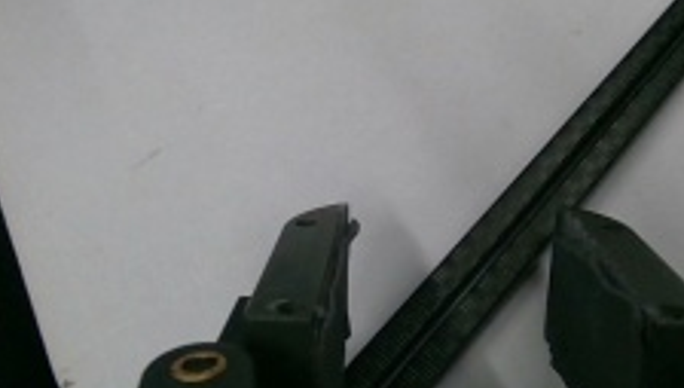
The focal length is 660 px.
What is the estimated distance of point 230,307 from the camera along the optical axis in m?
0.121

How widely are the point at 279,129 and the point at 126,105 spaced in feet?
0.115

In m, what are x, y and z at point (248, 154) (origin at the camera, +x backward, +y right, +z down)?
(-0.133, -0.018, -0.008)

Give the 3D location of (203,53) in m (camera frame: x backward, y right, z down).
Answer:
(-0.146, -0.030, -0.030)

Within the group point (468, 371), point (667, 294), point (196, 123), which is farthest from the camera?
point (196, 123)

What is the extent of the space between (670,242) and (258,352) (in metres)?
0.076

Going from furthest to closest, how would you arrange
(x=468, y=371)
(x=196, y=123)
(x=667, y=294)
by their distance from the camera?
(x=196, y=123)
(x=468, y=371)
(x=667, y=294)

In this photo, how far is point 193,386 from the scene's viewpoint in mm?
63

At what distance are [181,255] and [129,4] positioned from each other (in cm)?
6.5

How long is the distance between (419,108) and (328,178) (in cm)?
2.3

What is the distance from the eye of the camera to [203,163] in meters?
0.134

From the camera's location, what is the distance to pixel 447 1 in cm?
13.9

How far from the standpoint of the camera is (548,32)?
13.1 centimetres

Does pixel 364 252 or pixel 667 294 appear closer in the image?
pixel 667 294

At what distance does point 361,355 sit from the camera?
11.2 centimetres

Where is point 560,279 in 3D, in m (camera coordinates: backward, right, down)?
(-0.087, 0.029, 0.011)

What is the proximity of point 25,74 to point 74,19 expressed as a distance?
0.055ft

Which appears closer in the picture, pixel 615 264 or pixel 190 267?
pixel 615 264

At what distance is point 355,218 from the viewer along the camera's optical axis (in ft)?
0.404

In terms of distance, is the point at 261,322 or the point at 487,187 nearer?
the point at 261,322

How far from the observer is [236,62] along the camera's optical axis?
0.470 feet

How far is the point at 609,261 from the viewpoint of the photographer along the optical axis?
76 millimetres
